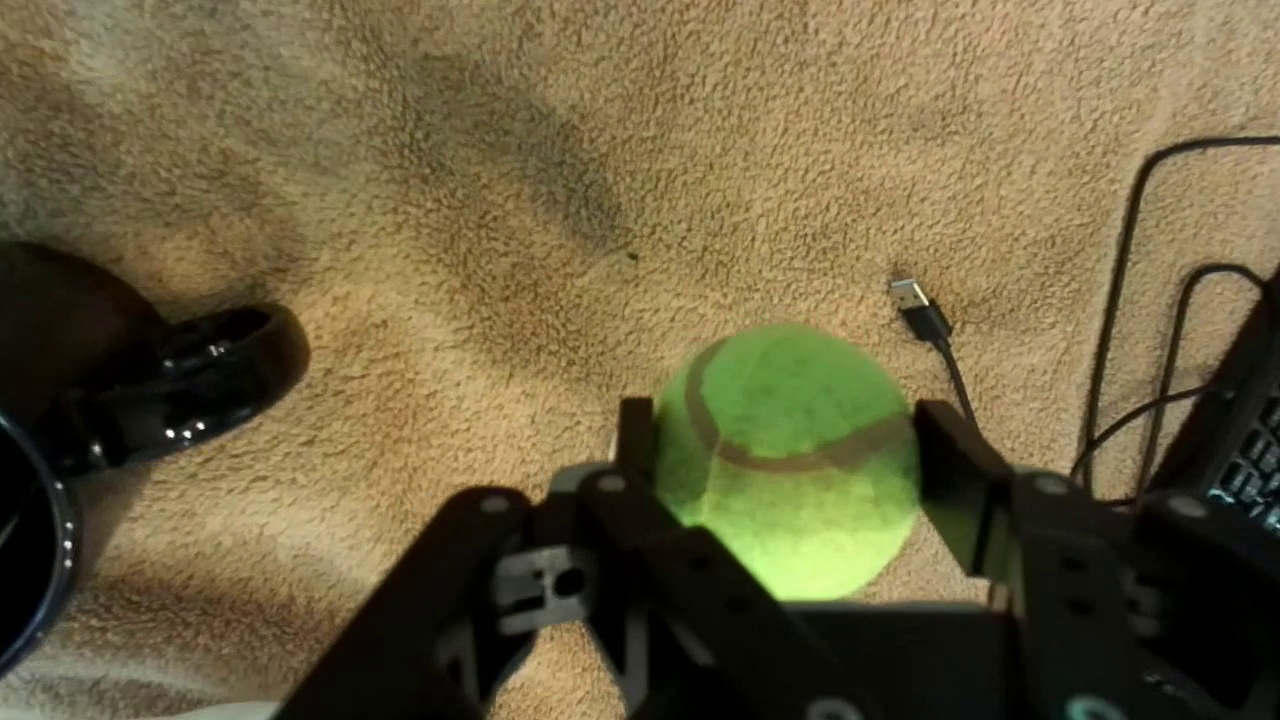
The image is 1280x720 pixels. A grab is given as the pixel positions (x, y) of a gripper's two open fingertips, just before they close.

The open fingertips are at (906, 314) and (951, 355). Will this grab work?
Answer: No

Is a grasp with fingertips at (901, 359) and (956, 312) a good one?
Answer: Yes

